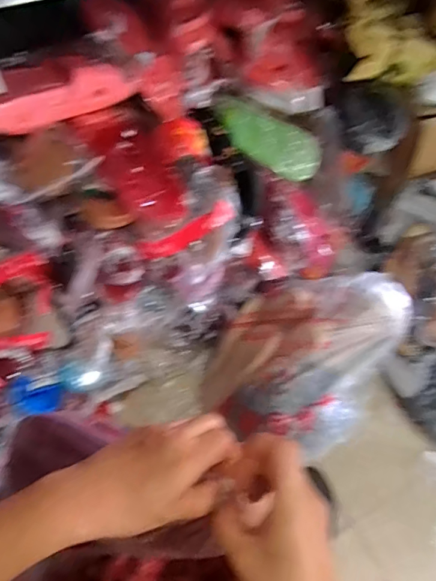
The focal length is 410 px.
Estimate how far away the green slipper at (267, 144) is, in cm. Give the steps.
Edge pixels: (213, 106), (320, 164)
True span across the line of sight ≈ 27.2 cm
Span in pixels = sqrt((320 - 213)^2 + (164 - 106)^2) = 122 px
Depth = focal length * true span / span in pixels = 410 * 27.2 / 122 = 91.4 cm
